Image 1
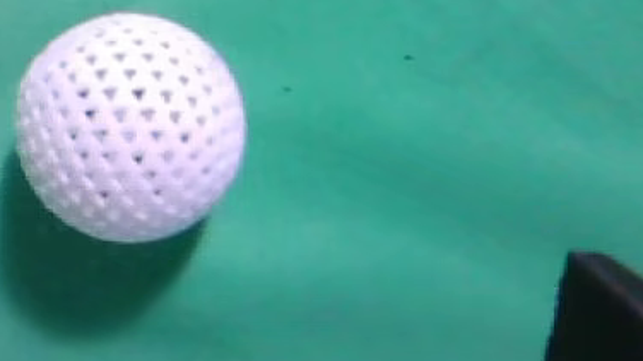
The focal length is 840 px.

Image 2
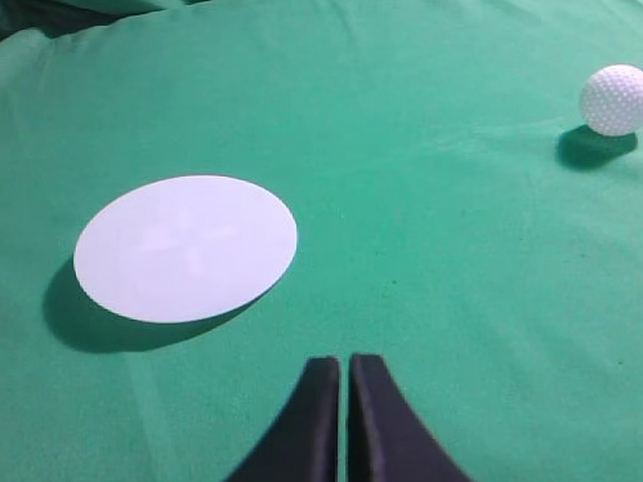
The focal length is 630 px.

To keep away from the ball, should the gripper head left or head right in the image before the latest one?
Right.
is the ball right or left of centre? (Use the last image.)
Right.
